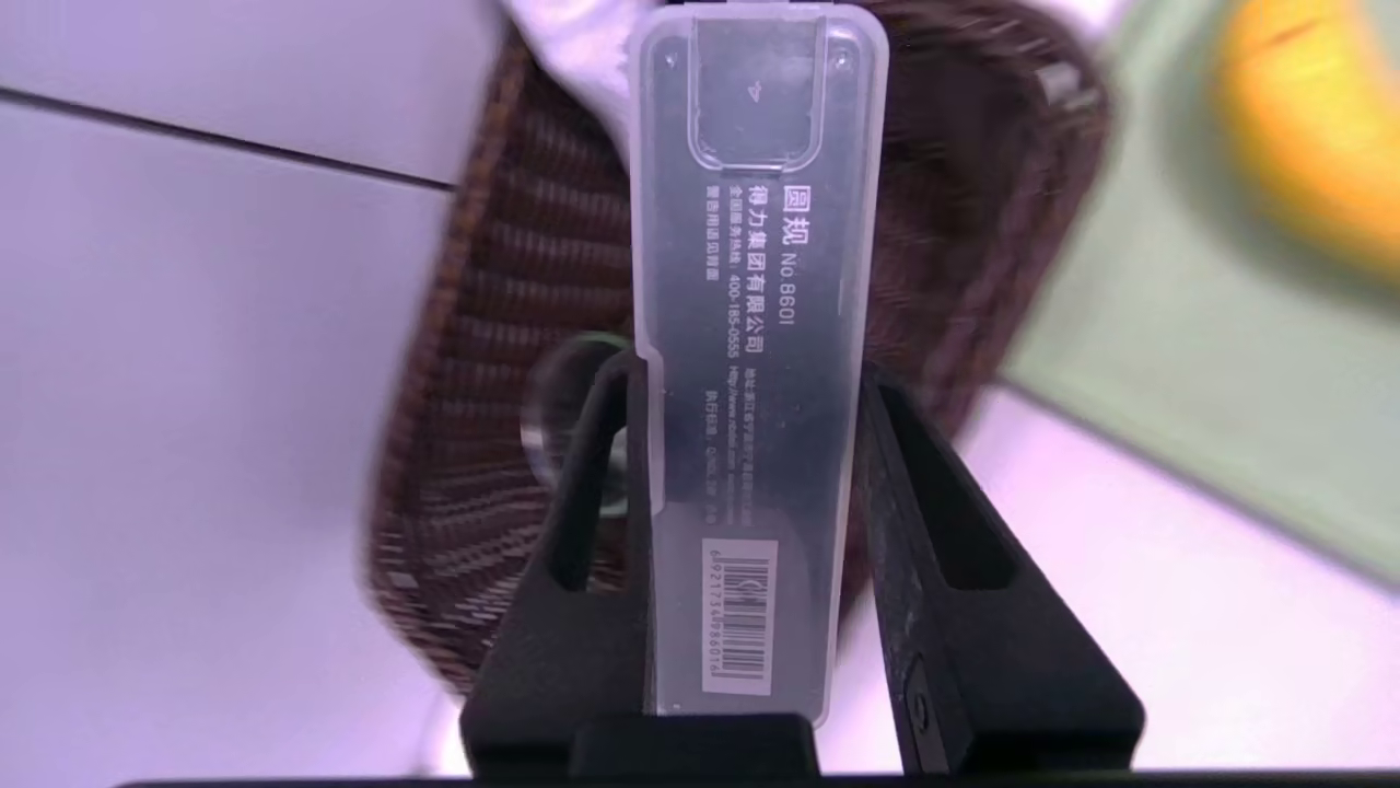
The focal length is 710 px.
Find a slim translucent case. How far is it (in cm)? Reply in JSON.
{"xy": [754, 362], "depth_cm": 14.5}
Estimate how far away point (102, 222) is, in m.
0.191
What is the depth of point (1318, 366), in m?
0.215
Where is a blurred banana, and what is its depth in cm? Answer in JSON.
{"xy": [1313, 143], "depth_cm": 18.7}
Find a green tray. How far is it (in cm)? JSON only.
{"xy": [1159, 362], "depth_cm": 23.7}
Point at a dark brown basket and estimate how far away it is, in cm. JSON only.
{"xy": [503, 327], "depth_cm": 30.1}
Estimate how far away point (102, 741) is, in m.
0.278
